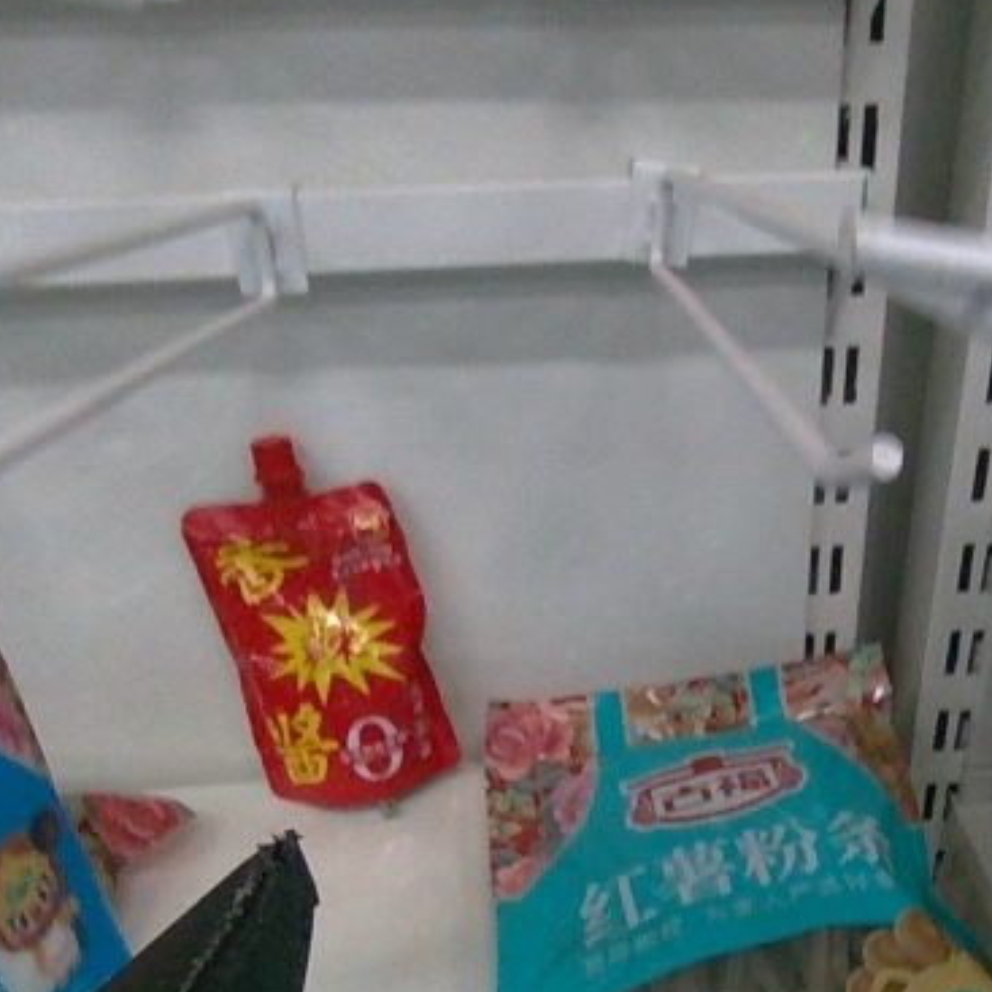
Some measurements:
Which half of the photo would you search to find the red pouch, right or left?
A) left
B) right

A

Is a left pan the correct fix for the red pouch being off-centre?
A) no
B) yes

B

